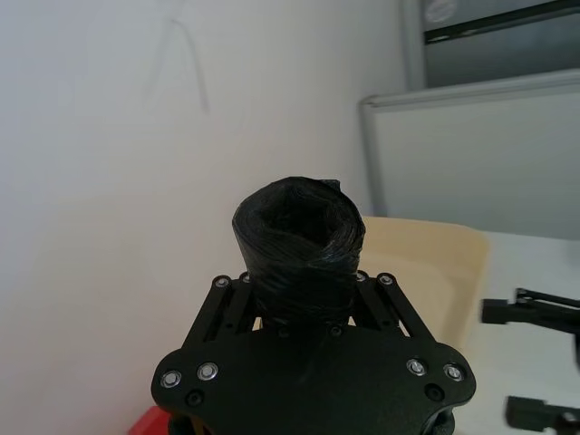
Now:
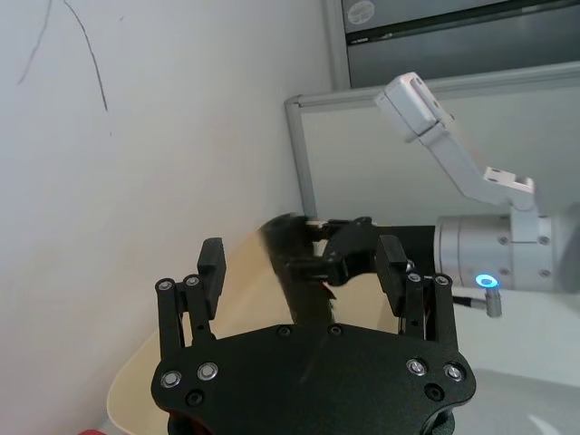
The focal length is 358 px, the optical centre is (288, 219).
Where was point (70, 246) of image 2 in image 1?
[172, 229]
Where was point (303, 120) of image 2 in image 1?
[377, 121]
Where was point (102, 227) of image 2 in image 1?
[197, 214]
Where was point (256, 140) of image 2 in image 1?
[331, 139]
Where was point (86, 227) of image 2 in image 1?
[185, 213]
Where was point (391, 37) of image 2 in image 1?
[473, 33]
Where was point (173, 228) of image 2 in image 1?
hidden
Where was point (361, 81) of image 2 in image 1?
[438, 78]
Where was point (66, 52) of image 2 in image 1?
[178, 63]
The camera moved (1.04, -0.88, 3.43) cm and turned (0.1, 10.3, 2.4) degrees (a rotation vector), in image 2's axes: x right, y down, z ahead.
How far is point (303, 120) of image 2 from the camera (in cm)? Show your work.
Same point in image 1: (377, 121)
Lens distortion: small
Corrected for the turn = (377, 121) rotated by (-0.1, -10.3, -2.4) degrees = (307, 122)
Shift in x = 307 − 303 = 4 px, too small to triangulate
Depth by eye ≈ 82.8 cm
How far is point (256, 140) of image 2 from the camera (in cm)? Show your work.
Same point in image 1: (331, 139)
Lens distortion: small
Corrected for the turn = (331, 139) rotated by (-0.1, -10.3, -2.4) degrees = (263, 140)
Shift in x = 263 − 256 = 7 px, too small to triangulate
Depth by eye ≈ 69.6 cm
